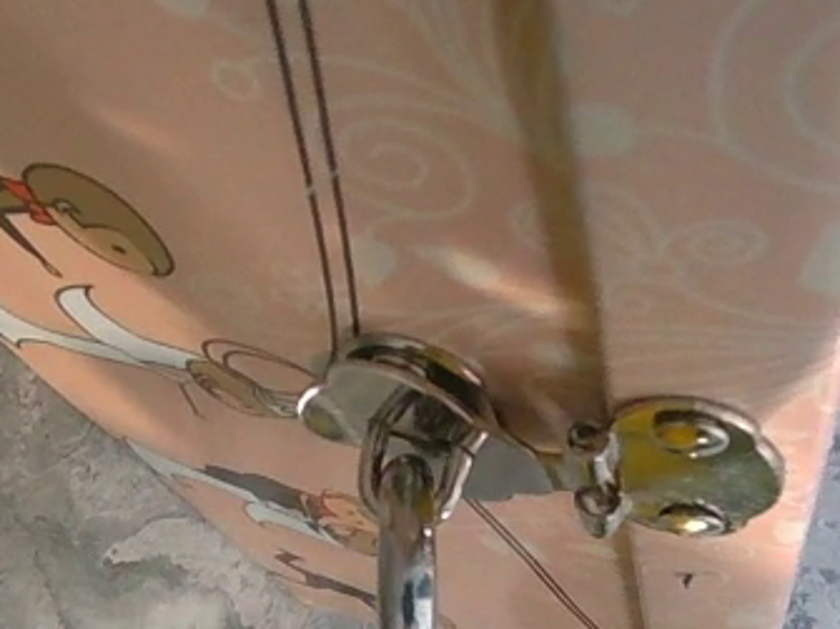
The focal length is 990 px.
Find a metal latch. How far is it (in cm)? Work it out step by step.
Position in the image: (678, 464)
Endpoints: (299, 404), (773, 501)
Size in pixels = √((773 − 299)² + (501 − 404)²) = 484 px
True size ≈ 4.3 cm
Depth = focal length × true size ÷ size in pixels = 990 × 4.3 ÷ 484 = 8.8 cm
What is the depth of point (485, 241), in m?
0.063
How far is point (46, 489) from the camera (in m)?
0.122
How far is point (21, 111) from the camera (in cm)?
6.5
